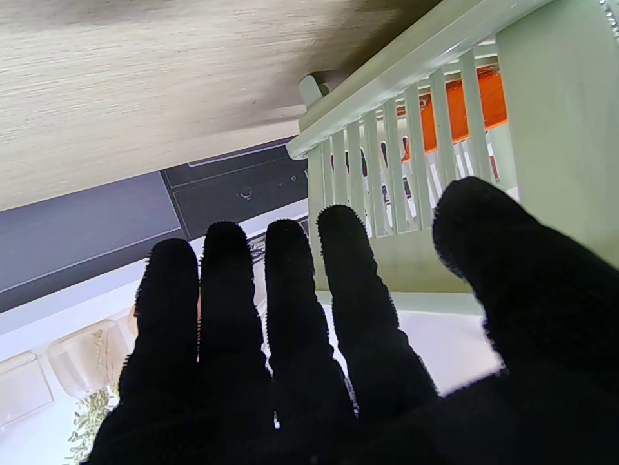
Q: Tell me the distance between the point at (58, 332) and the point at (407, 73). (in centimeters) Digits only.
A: 47.5
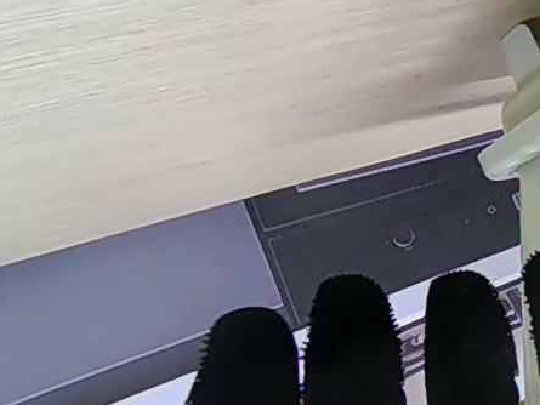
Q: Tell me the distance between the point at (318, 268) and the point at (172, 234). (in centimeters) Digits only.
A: 11.0
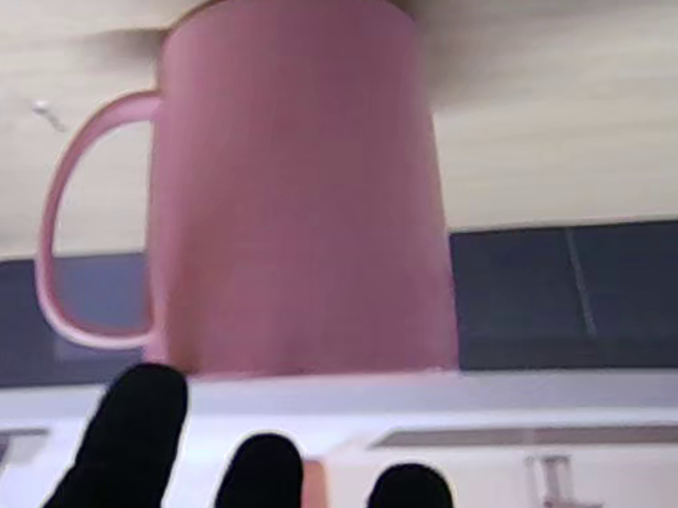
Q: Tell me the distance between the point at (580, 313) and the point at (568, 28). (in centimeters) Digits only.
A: 33.5
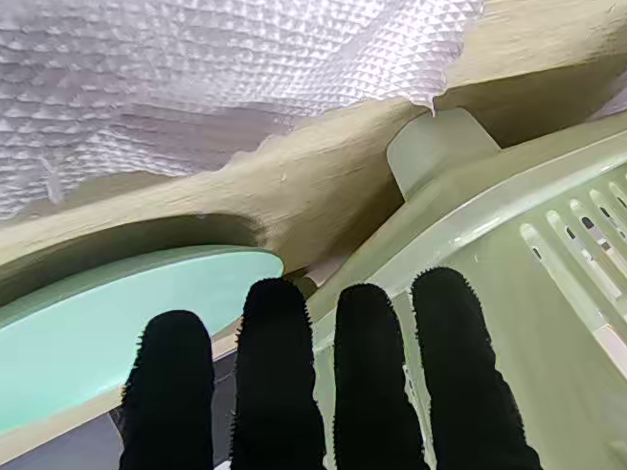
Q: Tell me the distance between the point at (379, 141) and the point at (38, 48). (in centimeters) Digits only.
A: 17.3
